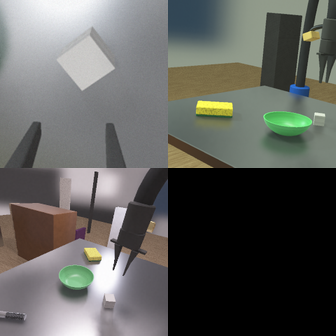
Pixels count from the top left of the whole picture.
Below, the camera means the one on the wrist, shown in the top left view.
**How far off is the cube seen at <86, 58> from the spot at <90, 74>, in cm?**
approx 1.3 centimeters

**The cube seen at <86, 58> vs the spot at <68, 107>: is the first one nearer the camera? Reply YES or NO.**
YES.

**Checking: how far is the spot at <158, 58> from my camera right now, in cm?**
Depth: 26.7 centimeters.

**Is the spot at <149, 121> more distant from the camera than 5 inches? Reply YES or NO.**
YES.

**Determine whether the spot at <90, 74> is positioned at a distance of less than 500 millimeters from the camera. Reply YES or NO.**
YES.

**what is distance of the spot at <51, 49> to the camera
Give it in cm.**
27.3 centimeters from the camera.

